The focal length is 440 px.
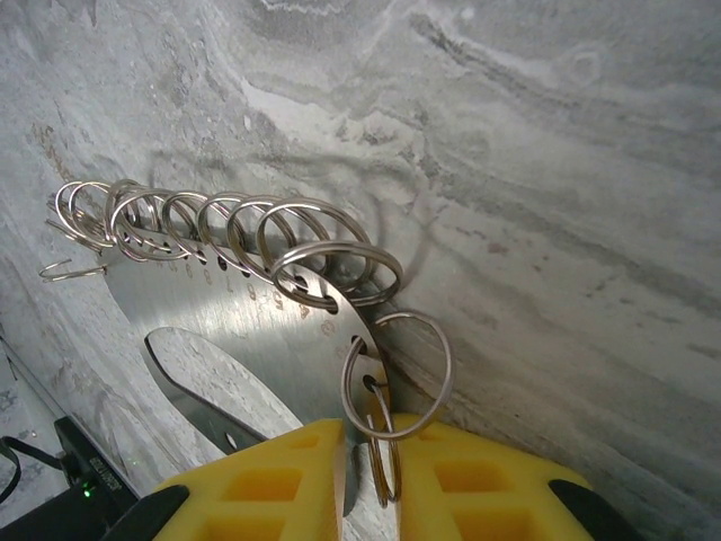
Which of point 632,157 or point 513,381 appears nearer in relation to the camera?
point 632,157

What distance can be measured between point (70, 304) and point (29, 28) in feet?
0.471

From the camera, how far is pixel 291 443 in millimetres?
79

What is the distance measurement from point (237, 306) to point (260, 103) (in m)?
0.051

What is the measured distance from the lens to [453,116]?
6.4 centimetres

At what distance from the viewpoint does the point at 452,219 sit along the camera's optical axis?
6.9cm

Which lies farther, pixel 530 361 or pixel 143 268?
pixel 143 268

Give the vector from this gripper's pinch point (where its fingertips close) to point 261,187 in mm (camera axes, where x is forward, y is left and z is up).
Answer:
(5, 23, 54)

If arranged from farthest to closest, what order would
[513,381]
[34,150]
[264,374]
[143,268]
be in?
[34,150], [143,268], [264,374], [513,381]

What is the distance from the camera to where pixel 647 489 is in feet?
0.203

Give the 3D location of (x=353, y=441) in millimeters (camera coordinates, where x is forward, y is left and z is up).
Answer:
(101, 2, -39)

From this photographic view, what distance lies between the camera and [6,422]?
53.0 cm

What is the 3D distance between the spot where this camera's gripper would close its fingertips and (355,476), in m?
0.021

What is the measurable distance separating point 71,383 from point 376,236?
0.323m

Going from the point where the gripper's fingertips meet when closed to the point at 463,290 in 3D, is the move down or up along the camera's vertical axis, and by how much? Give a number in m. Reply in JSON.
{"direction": "up", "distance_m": 0.032}

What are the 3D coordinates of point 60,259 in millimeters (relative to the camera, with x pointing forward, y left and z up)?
(229, 159, 6)

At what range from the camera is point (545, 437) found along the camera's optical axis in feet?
0.230

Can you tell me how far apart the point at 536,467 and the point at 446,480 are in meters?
0.015

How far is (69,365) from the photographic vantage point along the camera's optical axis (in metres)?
0.297

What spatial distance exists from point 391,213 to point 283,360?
0.051 m

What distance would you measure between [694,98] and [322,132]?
2.19 inches

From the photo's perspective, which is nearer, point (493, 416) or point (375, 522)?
point (493, 416)

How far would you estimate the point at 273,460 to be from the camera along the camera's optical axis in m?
0.073

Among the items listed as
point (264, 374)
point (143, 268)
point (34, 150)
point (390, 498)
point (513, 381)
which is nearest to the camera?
point (513, 381)

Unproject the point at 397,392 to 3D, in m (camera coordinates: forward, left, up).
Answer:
(0.090, -0.007, -0.025)

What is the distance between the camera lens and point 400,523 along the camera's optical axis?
83 mm

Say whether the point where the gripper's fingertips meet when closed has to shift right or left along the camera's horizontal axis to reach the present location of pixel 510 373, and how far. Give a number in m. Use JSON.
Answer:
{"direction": "right", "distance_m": 0.023}
